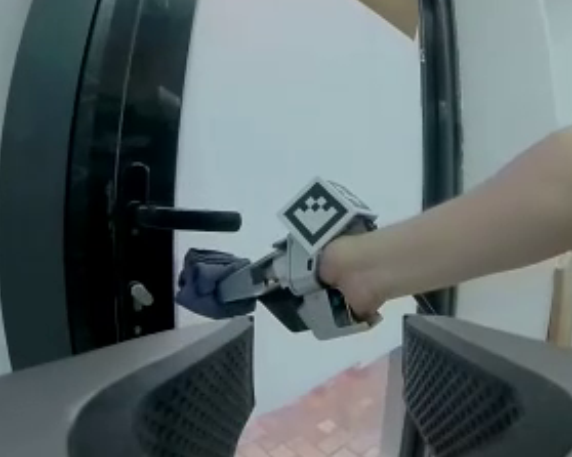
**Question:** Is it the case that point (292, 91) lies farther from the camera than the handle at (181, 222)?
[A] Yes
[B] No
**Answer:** A

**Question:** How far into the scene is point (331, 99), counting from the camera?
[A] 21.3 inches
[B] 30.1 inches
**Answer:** A

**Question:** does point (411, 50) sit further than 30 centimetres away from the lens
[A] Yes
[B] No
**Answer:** A

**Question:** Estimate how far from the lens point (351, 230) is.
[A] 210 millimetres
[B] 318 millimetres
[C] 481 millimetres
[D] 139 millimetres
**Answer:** B

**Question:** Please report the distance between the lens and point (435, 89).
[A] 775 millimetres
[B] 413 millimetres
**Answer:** A

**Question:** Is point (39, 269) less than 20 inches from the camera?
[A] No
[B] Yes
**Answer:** B

